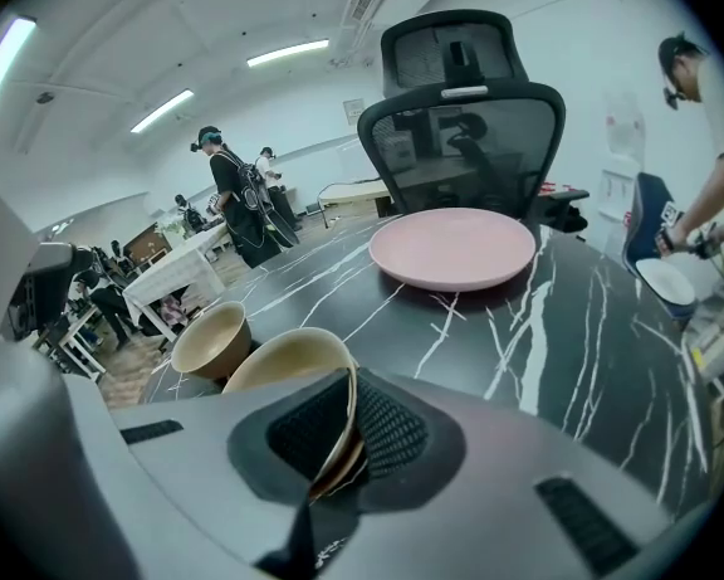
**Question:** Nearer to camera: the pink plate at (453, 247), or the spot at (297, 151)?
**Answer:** the pink plate at (453, 247)

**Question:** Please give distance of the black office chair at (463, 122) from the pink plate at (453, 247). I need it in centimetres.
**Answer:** ~29.8 cm

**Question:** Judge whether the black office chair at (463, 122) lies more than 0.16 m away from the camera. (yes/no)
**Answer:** yes

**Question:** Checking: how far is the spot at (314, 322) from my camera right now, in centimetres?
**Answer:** ~23.8 cm

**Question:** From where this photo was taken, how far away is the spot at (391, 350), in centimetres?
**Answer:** ~18.2 cm

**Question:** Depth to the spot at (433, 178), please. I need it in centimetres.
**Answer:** ~44.1 cm

